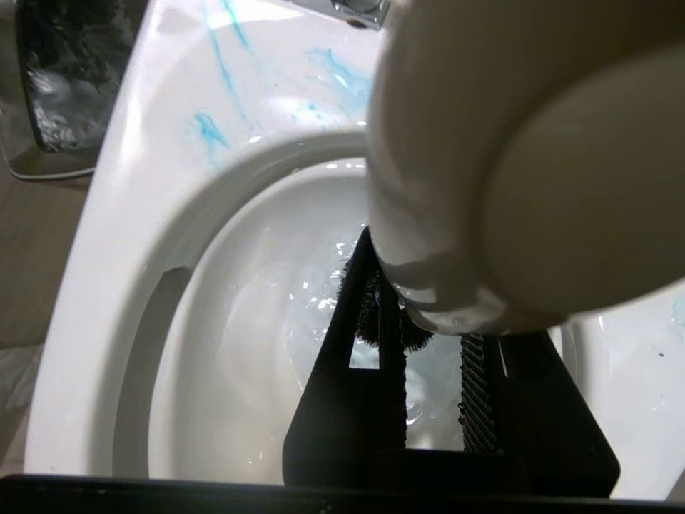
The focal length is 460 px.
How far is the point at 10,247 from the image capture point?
638 millimetres

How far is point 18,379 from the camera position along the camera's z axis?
0.607m

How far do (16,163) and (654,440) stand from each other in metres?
0.546

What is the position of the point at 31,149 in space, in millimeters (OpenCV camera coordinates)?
(-289, -100, 452)

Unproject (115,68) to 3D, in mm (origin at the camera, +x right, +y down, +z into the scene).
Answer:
(-252, -212, 536)

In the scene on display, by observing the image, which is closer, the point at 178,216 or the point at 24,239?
the point at 178,216

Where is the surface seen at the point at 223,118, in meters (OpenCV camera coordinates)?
(-0.068, -0.080, 0.273)

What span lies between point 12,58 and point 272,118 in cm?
33.7

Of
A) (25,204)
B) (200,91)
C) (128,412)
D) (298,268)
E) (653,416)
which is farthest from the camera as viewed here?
(25,204)

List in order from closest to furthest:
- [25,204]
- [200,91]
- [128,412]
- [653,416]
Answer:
[653,416], [200,91], [128,412], [25,204]

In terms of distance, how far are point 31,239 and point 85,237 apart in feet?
1.490

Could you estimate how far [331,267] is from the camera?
0.412 metres

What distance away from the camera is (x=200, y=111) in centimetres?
27.6

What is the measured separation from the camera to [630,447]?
9.07 inches

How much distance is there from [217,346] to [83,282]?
0.409 feet

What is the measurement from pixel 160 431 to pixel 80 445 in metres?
0.067

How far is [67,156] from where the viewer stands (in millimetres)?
452

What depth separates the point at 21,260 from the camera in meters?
0.664

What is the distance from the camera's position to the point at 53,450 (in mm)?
294

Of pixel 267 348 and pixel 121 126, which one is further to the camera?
pixel 267 348

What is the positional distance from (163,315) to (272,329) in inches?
4.17

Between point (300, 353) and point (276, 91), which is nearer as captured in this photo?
point (276, 91)

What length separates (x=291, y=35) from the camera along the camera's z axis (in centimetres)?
26.0
